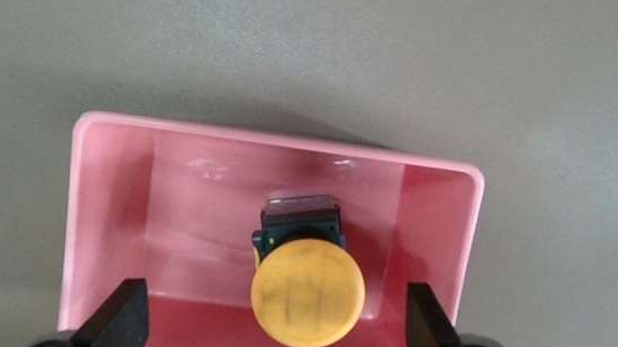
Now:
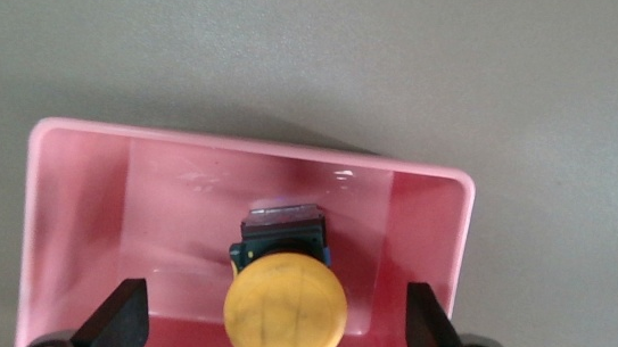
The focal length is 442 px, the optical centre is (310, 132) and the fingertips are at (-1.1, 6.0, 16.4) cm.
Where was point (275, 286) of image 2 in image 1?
[299, 268]
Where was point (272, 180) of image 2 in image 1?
[290, 171]
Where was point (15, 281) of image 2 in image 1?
[52, 265]
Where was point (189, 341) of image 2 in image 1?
[213, 322]
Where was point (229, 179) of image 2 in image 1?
[249, 170]
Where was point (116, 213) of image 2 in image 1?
[143, 201]
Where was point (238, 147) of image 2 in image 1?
[258, 139]
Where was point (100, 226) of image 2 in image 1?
[129, 214]
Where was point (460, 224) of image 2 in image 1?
[469, 216]
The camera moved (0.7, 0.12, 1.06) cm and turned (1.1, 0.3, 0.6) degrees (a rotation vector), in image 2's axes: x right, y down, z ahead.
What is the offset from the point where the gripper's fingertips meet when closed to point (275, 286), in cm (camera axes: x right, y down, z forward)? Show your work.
In image 1: (299, 268)
Lens distortion: small
With the camera's turn undone = (299, 268) rotated by (-1.1, -0.3, -0.6) degrees = (298, 277)
Parallax in x = 298 - 275 = 23 px
Pixels from centre = 298 - 310 = -12 px
Depth = (focal length * move right - pixels from centre * move ahead) / parallax = (442 * 0.7 - (-12) * 1.06) / 23 = (309.4 - (-12.72)) / 23 = 322.12 / 23 = 14.0 cm
Right of the camera = (x - centre x) * depth / focal length = (275 - 310) * 14.0 / 442 = -1.1 cm
Down from the camera = (y - centre y) * depth / focal length = (286 - 132) * 14.0 / 442 = 4.9 cm
Offset = (right, down, depth) - fingertips = (-1.1, 4.9, 14.0) - (-1.1, 6.0, 16.4) = (0.0, -1.1, -2.4) cm
Is that point where the fingertips would close? maybe
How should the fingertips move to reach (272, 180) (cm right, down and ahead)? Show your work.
In image 1: (290, 171)
Lens distortion: small
With the camera's turn undone = (290, 171) rotated by (-1.1, -0.3, -0.6) degrees = (288, 180)
Parallax in x = 288 - 272 = 16 px
Pixels from centre = 288 - 310 = -22 px
Depth = (focal length * move right - pixels from centre * move ahead) / parallax = (442 * 0.7 - (-22) * 1.06) / 16 = (309.4 - (-23.32)) / 16 = 332.72 / 16 = 20.8 cm
Right of the camera = (x - centre x) * depth / focal length = (272 - 310) * 20.8 / 442 = -1.8 cm
Down from the camera = (y - centre y) * depth / focal length = (180 - 132) * 20.8 / 442 = 2.3 cm
Offset = (right, down, depth) - fingertips = (-1.8, 2.3, 20.8) - (-1.1, 6.0, 16.4) = (-0.7, -3.7, 4.4) cm
Is that point where the fingertips would close? no
